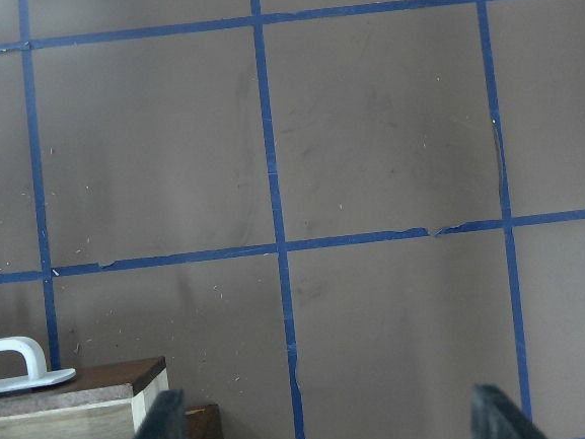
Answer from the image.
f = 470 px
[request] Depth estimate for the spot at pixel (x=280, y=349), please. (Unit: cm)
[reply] 48.4 cm.
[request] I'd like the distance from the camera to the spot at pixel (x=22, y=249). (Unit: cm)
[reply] 48.2 cm.
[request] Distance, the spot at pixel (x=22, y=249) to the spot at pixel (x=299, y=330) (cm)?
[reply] 29.7 cm.
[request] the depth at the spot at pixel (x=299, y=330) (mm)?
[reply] 485 mm.
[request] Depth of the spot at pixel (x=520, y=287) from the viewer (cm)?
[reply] 49.1 cm.
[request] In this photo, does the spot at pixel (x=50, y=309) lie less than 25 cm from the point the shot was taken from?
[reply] No.
